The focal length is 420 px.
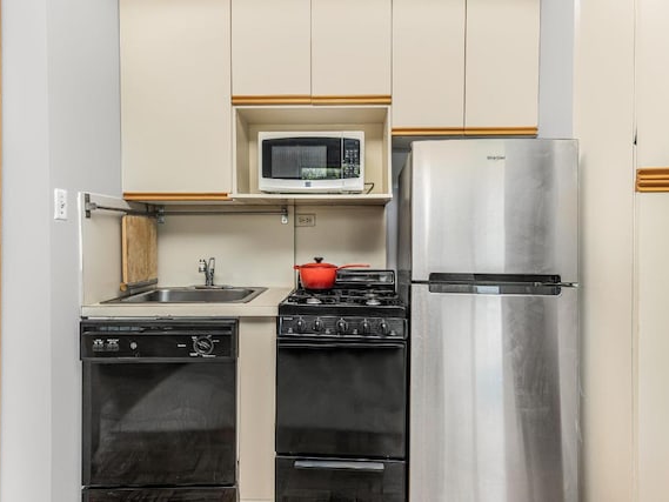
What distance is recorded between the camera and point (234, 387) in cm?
164

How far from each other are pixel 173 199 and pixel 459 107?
140cm

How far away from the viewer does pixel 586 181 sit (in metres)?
1.63

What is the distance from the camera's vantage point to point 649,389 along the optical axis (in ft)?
4.43

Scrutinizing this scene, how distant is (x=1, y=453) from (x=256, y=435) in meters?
0.87

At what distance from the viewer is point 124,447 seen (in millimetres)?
1630

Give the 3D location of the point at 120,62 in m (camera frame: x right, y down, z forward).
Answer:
(-1.00, -0.88, 1.94)

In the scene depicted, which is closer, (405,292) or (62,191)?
(62,191)

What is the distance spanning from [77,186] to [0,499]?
1126 mm

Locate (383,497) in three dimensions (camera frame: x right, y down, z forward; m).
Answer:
(0.19, 0.94, 1.60)

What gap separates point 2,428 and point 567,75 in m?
2.50

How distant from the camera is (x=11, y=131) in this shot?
142 cm

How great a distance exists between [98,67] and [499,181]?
66.5 inches

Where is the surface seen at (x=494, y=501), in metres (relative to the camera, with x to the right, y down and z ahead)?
(0.58, 0.91, 1.55)

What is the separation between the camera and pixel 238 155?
2.01 metres

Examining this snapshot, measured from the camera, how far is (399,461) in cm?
160

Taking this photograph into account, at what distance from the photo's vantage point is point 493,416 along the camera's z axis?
5.08 feet

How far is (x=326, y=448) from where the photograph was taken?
1.61 meters

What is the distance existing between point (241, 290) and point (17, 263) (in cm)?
98
